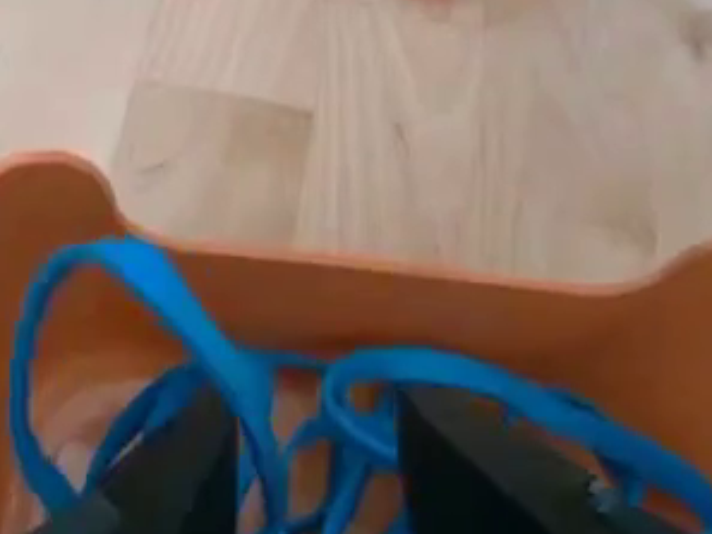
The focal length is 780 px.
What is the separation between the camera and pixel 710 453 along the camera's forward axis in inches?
6.21

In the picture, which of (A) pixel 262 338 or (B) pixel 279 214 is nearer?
(A) pixel 262 338

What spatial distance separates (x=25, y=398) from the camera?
13.2 centimetres

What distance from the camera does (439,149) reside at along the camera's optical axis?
0.212 meters

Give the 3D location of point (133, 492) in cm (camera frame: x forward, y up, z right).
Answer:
(7.0, -2.1, -2.1)

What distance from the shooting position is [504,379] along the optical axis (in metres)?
0.160

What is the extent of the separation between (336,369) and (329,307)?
13 millimetres

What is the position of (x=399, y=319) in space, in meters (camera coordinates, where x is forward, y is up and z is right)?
(0.154, -0.010, 0.008)

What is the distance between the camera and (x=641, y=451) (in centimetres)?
16.2

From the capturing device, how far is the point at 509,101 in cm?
22.8

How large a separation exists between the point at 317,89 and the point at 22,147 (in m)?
0.079

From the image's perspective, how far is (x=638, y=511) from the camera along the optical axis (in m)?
0.073

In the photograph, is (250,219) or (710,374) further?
(250,219)

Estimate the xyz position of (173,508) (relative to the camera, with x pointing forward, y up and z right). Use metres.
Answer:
(0.067, -0.022, -0.016)

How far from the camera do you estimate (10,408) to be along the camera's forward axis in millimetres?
133

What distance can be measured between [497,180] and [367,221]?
0.129 ft

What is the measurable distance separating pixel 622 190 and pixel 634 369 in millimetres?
72

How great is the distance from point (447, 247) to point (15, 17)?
130mm

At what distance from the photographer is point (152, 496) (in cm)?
7.0

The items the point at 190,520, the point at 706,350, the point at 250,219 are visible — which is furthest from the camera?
the point at 250,219

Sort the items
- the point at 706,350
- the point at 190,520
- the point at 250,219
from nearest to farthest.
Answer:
the point at 190,520, the point at 706,350, the point at 250,219

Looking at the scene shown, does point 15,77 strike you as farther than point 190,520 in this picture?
Yes

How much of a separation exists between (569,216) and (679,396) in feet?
0.212
